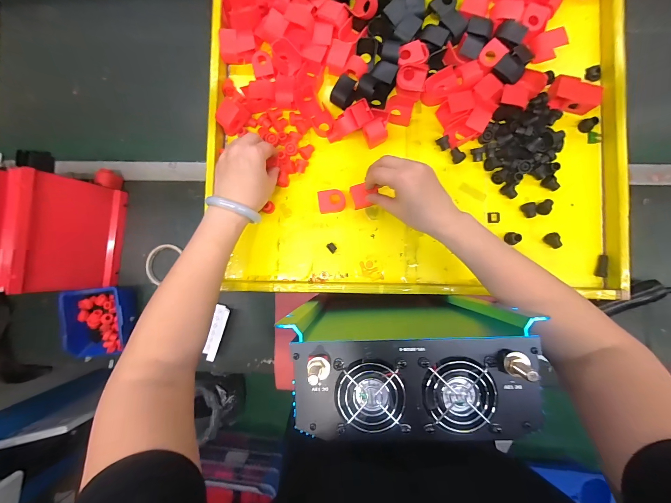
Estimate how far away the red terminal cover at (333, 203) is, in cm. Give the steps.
Edges: (318, 201), (345, 201)
True size: about 4.4 cm
Size in the image = 345 - 318 = 27 px
Focal length: about 280 px
Depth = focal length * true size / size in the image = 280 * 4.4 / 27 = 45.6 cm
